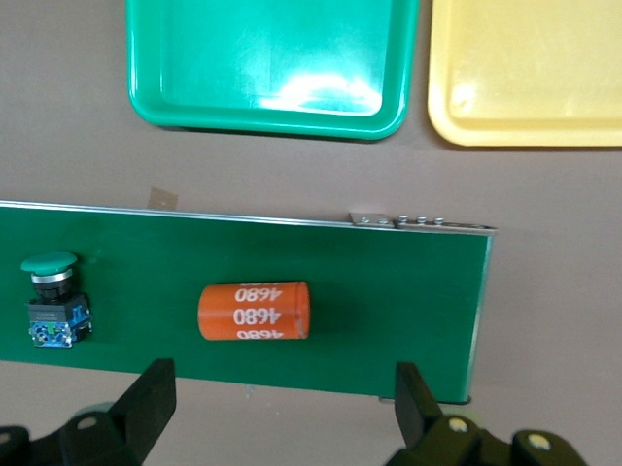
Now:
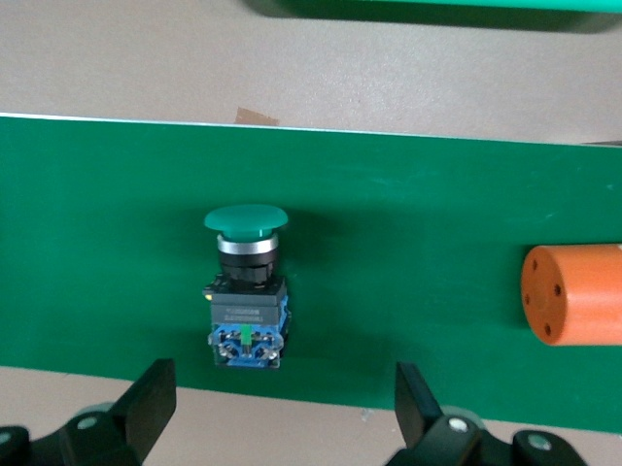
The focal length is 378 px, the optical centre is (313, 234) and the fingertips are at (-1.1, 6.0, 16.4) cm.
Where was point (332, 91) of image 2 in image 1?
[215, 178]
